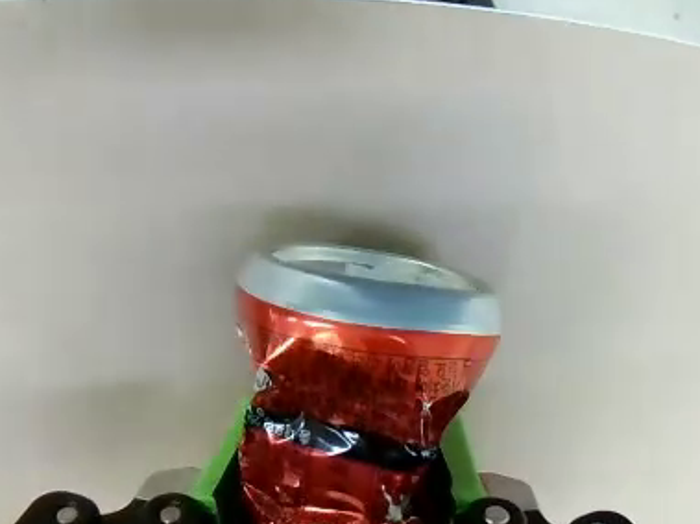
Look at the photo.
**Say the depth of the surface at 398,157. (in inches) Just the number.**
6.0

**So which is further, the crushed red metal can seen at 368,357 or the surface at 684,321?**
surface at 684,321

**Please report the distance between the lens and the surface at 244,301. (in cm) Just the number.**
12.0

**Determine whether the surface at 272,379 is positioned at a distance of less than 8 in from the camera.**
yes

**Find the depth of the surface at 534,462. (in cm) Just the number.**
17.0

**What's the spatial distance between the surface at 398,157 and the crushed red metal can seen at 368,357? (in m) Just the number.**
0.058

